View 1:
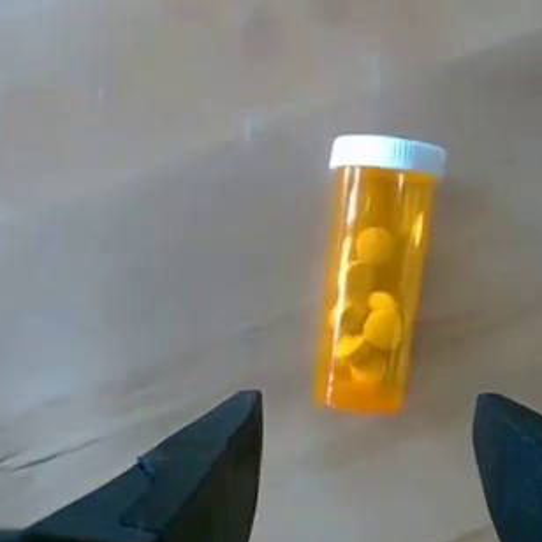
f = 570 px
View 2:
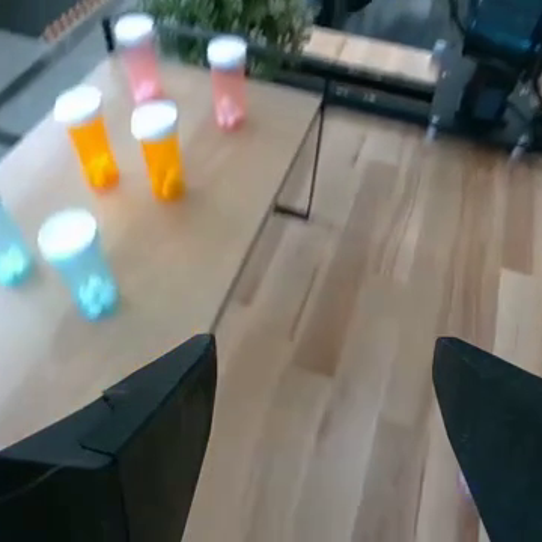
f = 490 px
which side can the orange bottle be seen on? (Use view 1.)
right
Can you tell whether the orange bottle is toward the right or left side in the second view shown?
left
